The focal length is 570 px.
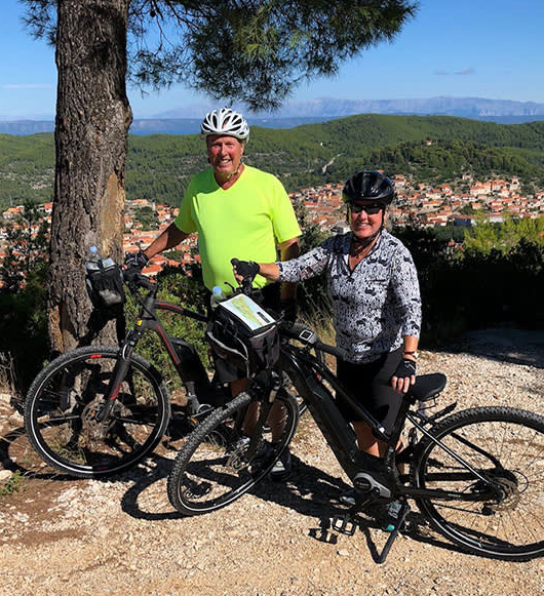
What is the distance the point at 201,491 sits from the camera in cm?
331

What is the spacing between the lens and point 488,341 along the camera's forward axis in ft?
22.2

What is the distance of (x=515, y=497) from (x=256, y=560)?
129cm

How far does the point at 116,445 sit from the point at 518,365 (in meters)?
4.17

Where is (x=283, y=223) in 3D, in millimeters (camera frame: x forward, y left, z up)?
(3200, -68, 427)

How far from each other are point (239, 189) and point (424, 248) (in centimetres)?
746

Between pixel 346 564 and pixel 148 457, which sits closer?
pixel 346 564

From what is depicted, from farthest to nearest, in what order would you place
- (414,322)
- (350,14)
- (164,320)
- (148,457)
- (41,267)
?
1. (41,267)
2. (350,14)
3. (164,320)
4. (148,457)
5. (414,322)

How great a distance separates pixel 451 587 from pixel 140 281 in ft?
7.18

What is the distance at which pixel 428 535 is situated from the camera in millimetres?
2964

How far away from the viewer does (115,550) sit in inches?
113

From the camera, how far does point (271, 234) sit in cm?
323

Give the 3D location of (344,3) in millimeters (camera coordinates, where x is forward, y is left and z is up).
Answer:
(5584, -728, 2964)

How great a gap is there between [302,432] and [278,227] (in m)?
1.67

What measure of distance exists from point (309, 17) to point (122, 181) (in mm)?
2936

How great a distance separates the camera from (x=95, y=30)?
3697 millimetres

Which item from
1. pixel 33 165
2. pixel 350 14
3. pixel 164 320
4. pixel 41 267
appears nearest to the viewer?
pixel 164 320

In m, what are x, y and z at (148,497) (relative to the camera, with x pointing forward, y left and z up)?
(3.34, 0.72, -1.16)

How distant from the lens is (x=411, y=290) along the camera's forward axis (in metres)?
2.62

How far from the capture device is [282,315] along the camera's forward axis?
279 cm

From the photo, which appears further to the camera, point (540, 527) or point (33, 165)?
point (33, 165)

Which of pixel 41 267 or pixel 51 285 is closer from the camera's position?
pixel 51 285

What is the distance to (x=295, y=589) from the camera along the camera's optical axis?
2585 millimetres
